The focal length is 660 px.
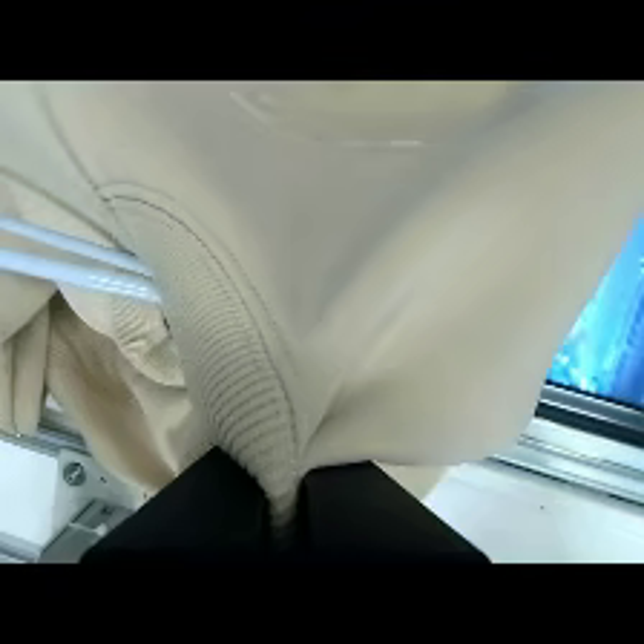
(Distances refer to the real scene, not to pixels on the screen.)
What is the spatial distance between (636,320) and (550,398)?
7.5cm

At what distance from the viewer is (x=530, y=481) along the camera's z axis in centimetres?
48.1

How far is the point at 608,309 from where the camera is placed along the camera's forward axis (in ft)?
1.432

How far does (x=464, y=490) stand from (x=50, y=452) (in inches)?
13.67

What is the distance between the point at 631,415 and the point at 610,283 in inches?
3.72

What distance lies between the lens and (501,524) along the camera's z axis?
0.493m

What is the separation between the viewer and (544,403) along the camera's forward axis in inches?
18.38

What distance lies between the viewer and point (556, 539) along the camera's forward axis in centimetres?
48.5

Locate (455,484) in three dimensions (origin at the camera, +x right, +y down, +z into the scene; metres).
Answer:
(0.133, 0.098, 0.496)

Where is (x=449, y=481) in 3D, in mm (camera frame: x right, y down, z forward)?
(129, 96, 497)

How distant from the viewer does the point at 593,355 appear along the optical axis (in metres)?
0.447

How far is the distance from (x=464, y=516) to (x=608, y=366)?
150mm

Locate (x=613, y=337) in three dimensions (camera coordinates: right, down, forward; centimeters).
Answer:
(22.4, -1.1, 44.1)

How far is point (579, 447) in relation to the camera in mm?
467

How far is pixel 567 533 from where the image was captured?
0.482m

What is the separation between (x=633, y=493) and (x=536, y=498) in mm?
64

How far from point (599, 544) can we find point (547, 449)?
3.12 inches

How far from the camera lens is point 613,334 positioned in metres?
0.440
